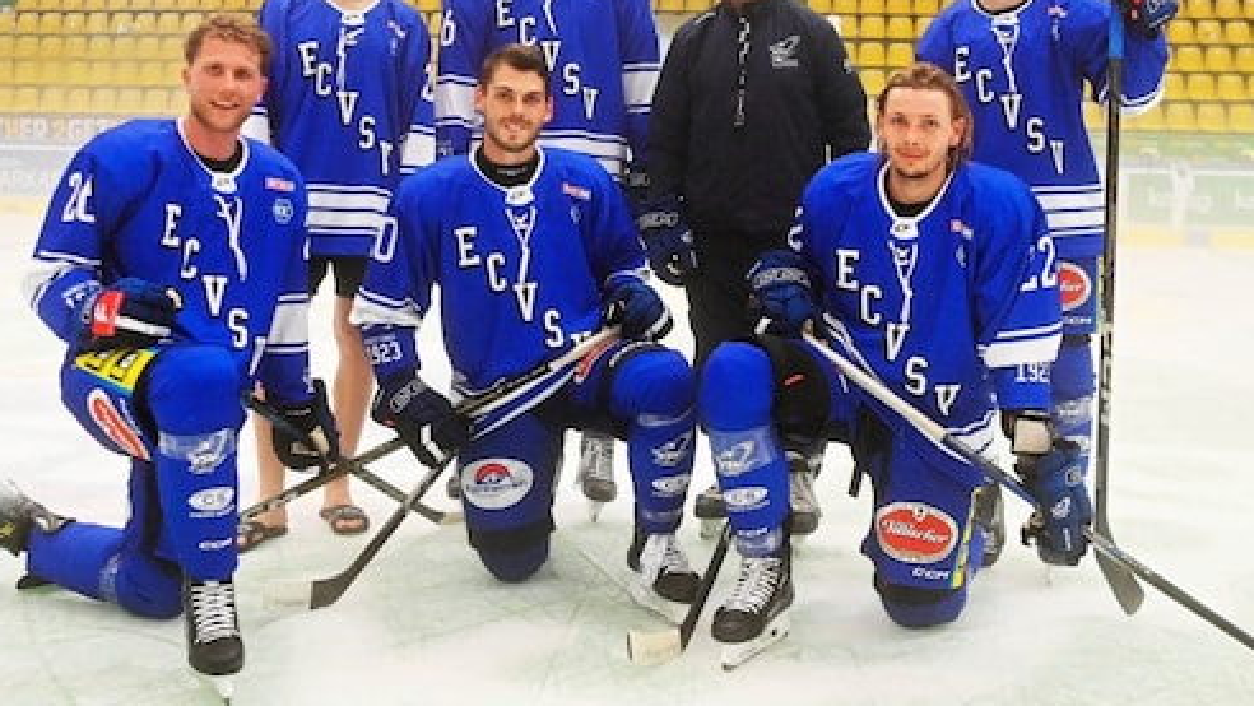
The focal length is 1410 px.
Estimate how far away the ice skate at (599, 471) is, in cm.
302.9
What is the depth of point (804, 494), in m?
2.836
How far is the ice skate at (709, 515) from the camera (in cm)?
289.3
